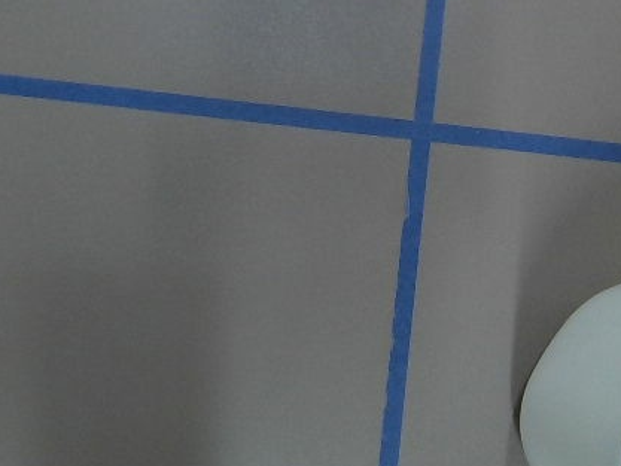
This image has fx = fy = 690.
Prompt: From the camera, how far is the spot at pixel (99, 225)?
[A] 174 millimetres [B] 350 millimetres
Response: [B] 350 millimetres

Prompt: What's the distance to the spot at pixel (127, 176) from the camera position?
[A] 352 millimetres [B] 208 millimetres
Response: [A] 352 millimetres

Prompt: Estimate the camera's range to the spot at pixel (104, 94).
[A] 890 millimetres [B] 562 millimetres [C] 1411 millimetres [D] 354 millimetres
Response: [D] 354 millimetres

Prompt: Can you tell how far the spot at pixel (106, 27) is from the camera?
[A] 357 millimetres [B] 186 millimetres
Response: [A] 357 millimetres

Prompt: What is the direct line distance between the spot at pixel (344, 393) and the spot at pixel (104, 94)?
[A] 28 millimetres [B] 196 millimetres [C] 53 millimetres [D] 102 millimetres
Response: [B] 196 millimetres

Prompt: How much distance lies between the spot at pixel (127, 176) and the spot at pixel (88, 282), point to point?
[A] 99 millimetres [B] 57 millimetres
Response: [B] 57 millimetres

